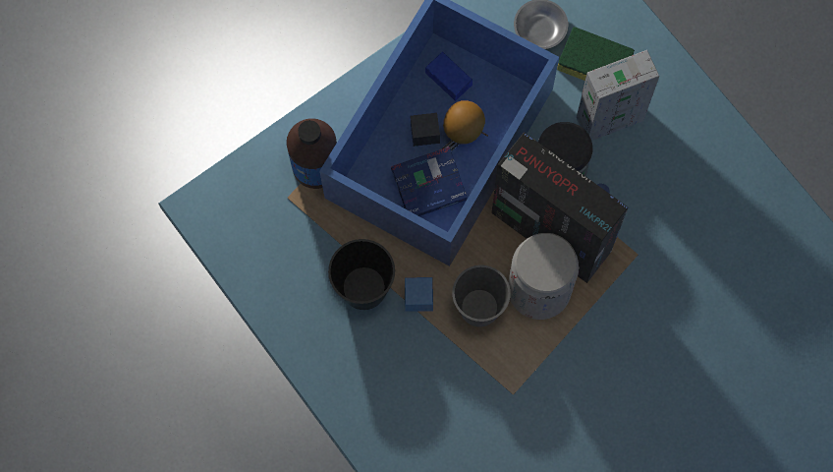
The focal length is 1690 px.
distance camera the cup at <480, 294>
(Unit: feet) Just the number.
7.6
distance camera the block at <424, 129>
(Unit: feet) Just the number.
7.7
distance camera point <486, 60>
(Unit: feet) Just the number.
7.9
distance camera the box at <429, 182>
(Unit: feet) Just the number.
7.6
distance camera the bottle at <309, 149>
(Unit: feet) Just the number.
7.4
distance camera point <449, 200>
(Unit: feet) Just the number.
7.6
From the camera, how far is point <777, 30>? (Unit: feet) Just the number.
11.0
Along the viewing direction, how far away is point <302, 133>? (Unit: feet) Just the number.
7.3
